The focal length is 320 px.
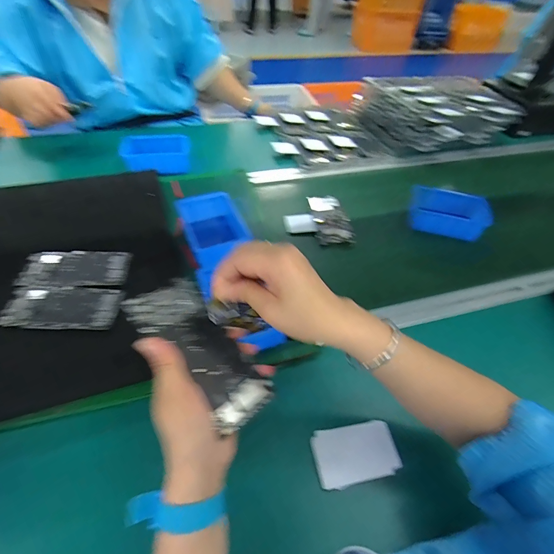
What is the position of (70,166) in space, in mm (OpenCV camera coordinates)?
(-528, -283, 827)

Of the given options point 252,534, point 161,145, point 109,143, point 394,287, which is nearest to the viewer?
point 252,534

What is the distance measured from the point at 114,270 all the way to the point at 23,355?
167 mm

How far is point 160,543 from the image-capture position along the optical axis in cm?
25.6

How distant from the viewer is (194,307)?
33.6 cm

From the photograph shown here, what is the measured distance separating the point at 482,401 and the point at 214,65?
120.7cm

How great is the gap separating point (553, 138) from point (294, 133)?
0.70m

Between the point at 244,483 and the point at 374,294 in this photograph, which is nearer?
the point at 244,483

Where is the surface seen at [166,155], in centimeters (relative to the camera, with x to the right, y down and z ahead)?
(-26.8, -29.5, 78.5)

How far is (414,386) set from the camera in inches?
12.19

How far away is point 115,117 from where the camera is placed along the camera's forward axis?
3.070 feet

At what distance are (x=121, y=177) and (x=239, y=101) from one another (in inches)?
25.50

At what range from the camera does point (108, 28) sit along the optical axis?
2.743ft

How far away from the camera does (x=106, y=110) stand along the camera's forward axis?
0.92 metres

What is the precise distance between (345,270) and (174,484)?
1.664 feet

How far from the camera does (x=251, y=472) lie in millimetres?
427

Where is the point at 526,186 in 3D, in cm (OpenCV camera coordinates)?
(60.6, -22.0, 78.5)

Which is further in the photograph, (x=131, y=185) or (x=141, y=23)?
(x=141, y=23)

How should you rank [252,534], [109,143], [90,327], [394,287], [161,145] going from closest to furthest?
[252,534] → [90,327] → [394,287] → [161,145] → [109,143]

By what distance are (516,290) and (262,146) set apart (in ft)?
2.27

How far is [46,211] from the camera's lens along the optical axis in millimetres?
640

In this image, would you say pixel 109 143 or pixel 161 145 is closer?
pixel 161 145

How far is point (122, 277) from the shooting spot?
1.726 ft
